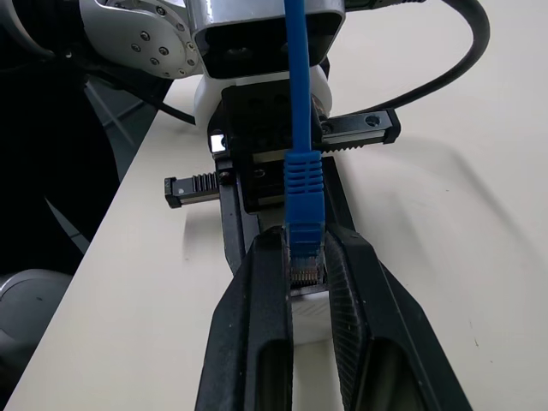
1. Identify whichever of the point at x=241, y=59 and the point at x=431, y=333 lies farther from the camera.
the point at x=241, y=59
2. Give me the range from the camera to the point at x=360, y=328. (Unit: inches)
~2.4 inches
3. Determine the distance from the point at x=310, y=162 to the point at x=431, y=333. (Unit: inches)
~1.7 inches
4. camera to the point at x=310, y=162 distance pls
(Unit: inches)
~3.1 inches
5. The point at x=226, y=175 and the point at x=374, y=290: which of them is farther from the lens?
the point at x=226, y=175
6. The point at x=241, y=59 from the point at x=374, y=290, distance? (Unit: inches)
~3.0 inches
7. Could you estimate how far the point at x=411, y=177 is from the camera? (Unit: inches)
~7.5 inches
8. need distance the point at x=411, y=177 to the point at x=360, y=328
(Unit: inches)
~5.8 inches
